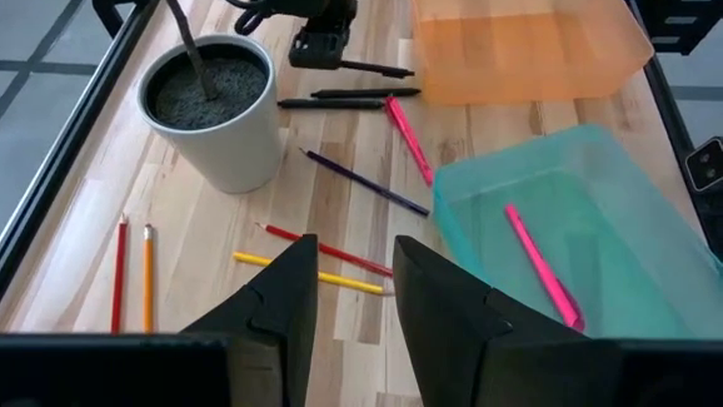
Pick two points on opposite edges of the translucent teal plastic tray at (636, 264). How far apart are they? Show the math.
Physical span ≈ 17.6 cm
Edges: (578, 127), (578, 303)
Span in the image = 303 - 127 = 176 px
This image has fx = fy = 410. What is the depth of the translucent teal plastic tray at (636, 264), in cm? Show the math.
Depth = focal length × physical span / span in the image = 410 × 17.6 / 176 = 41.0 cm
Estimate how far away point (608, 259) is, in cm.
40.1
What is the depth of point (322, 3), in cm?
35.3
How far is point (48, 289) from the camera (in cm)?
43.6
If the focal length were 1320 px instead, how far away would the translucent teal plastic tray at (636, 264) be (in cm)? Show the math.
Depth = focal length × physical span / span in the image = 1320 × 17.6 / 176 = 132.0 cm
